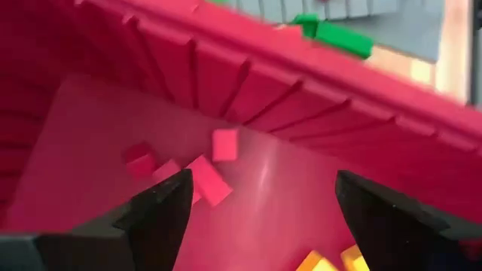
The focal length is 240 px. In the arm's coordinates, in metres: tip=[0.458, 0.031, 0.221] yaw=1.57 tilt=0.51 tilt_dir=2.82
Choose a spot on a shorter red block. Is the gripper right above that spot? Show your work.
Shorter red block: at (212, 187)
Where the gripper would land: (222, 174)
Offset right in the picture ≈ -0.015 m
Offset up in the picture ≈ -0.016 m
Picture right, in the arm's axes = (cos(yaw), sin(yaw)) = (cos(1.57), sin(1.57)) = (0.001, 1.000)
Picture up, in the arm's axes = (-sin(yaw), cos(yaw)) = (-1.000, 0.001)
Move = offset right * picture right + offset up * picture up = -0.015 * (0.001, 1.000) + (-0.016) * (-1.000, 0.001) = (0.016, -0.015) m
New position = tip + move = (0.458, 0.031) + (0.016, -0.015) = (0.474, 0.016) m
Length of the move = sqrt(0.016^2 + (-0.015)^2) = 0.022 m
Lined up (within 0.02 m)? 0.022 >= 0.02, so no
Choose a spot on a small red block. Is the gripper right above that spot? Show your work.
Small red block: at (139, 160)
Where the gripper would land: (222, 174)
Offset right in the picture ≈ -0.101 m
Offset up in the picture ≈ 0.016 m
Picture right, in the arm's axes = (cos(yaw), sin(yaw)) = (cos(1.57), sin(1.57)) = (0.001, 1.000)
Picture up, in the arm's axes = (-sin(yaw), cos(yaw)) = (-1.000, 0.001)
Move = offset right * picture right + offset up * picture up = -0.101 * (0.001, 1.000) + 0.016 * (-1.000, 0.001) = (-0.016, -0.101) m
New position = tip + move = (0.458, 0.031) + (-0.016, -0.101) = (0.442, -0.070) m
Length of the move = sqrt((-0.016)^2 + (-0.101)^2) = 0.102 m
Lined up (within 0.02 m)? 0.102 >= 0.02, so no
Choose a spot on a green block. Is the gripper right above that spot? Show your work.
Green block: at (337, 36)
Where the gripper would land: (222, 174)
Offset right in the picture ≈ 0.158 m
Offset up in the picture ≈ 0.194 m
Picture right, in the arm's axes = (cos(yaw), sin(yaw)) = (cos(1.57), sin(1.57)) = (0.001, 1.000)
Picture up, in the arm's axes = (-sin(yaw), cos(yaw)) = (-1.000, 0.001)
Move = offset right * picture right + offset up * picture up = 0.158 * (0.001, 1.000) + 0.194 * (-1.000, 0.001) = (-0.194, 0.158) m
New position = tip + move = (0.458, 0.031) + (-0.194, 0.158) = (0.264, 0.189) m
Length of the move = sqrt((-0.194)^2 + 0.158^2) = 0.250 m
Lined up (within 0.02 m)? 0.250 >= 0.02, so no
